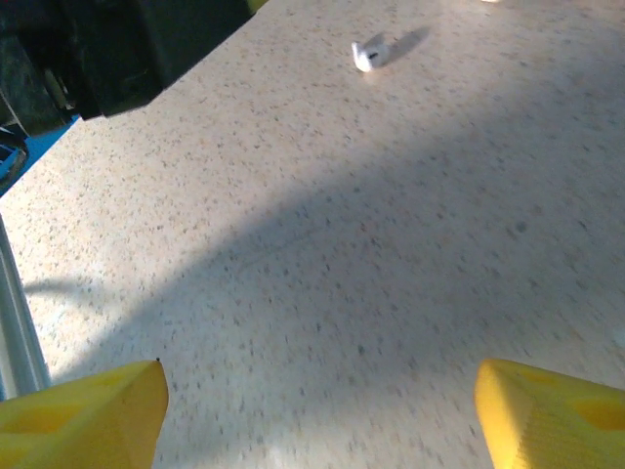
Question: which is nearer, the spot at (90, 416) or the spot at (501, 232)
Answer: spot at (90, 416)

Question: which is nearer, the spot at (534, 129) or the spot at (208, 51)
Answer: spot at (208, 51)

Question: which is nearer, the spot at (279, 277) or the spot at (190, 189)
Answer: spot at (279, 277)

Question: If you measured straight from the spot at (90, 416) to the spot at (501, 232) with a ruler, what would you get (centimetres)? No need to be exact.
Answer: 19

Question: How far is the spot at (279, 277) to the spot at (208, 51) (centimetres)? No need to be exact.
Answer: 15

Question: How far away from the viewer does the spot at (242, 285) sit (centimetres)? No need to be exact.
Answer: 25

